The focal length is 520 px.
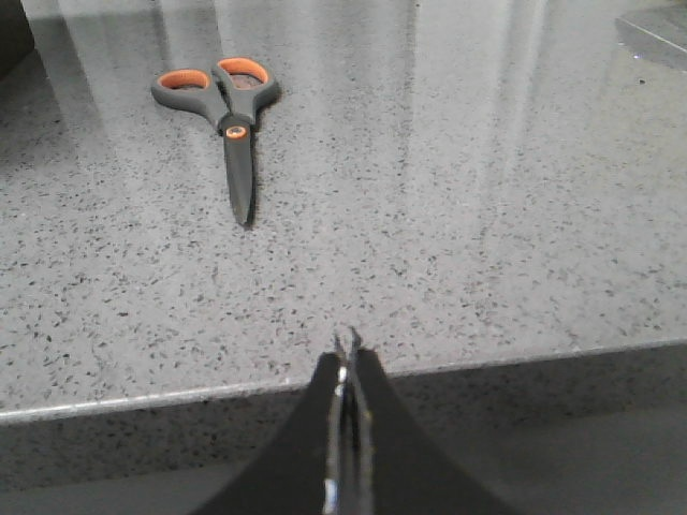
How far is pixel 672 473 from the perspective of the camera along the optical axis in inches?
6.69

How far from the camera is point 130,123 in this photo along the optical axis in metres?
0.318

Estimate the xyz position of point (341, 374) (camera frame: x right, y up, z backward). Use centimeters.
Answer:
(-0.1, -2.5, -10.0)

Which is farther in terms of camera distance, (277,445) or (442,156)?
(442,156)

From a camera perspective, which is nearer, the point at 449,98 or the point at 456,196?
the point at 456,196

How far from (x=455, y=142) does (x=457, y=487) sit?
248 mm

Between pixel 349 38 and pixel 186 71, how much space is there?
0.156m

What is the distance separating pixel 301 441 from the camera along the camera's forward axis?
7.9 centimetres

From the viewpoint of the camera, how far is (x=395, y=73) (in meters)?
0.383

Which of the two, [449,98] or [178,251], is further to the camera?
[449,98]

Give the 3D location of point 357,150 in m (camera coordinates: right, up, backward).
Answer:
(0.006, 0.052, -0.287)

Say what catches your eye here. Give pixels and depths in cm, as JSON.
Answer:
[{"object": "scissors", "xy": [222, 117], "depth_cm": 30.2}]

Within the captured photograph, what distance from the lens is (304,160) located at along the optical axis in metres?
0.279

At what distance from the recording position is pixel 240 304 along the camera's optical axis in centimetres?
19.3

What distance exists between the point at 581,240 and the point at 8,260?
236 mm

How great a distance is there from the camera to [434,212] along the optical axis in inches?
9.38

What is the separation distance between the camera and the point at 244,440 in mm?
170

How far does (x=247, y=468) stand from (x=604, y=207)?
0.217m
